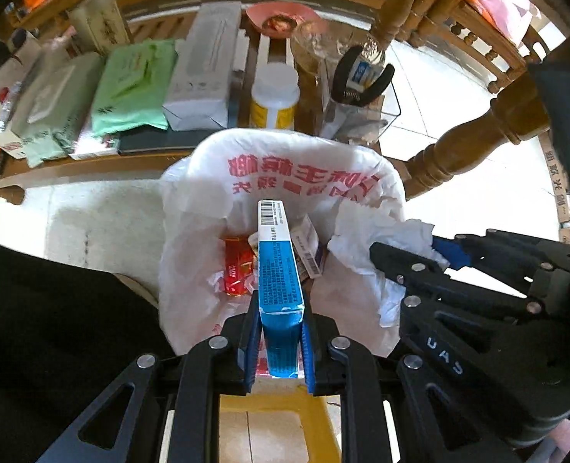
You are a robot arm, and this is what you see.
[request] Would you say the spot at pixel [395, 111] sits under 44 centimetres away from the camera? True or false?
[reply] true
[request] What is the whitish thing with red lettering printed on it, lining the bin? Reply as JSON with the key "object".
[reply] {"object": "plastic bag"}
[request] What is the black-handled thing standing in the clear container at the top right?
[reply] a pair of scissors
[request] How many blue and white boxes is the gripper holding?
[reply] just one
